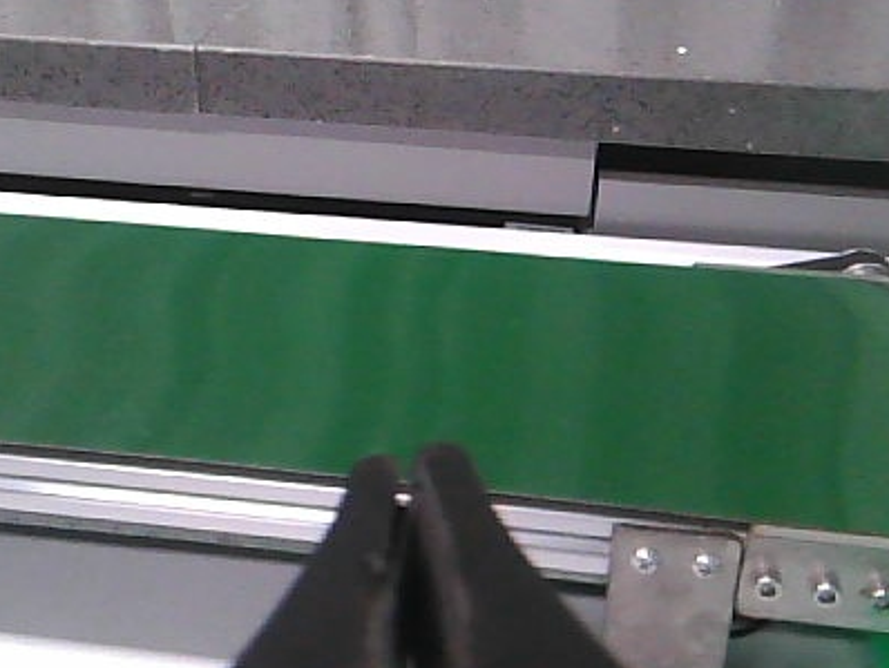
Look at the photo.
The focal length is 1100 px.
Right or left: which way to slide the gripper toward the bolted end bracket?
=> right
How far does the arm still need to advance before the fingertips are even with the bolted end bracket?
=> about 14.9 cm
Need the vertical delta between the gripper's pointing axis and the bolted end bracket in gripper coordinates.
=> 11.9 cm down
